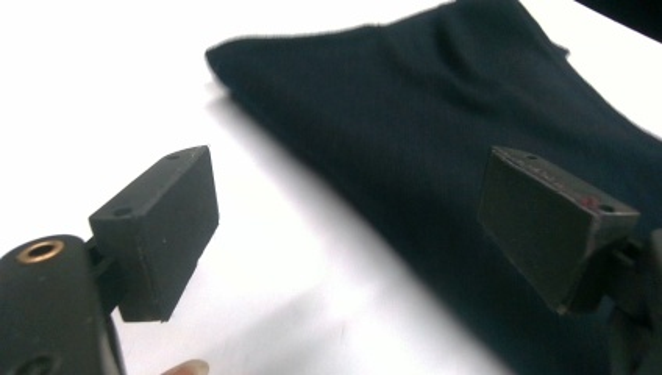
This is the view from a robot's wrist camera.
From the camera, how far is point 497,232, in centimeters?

9.5 cm

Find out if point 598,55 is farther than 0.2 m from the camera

yes

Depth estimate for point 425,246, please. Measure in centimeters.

15.3 cm

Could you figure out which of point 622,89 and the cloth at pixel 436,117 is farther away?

point 622,89

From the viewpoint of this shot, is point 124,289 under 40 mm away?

no

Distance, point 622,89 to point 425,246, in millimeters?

305 mm

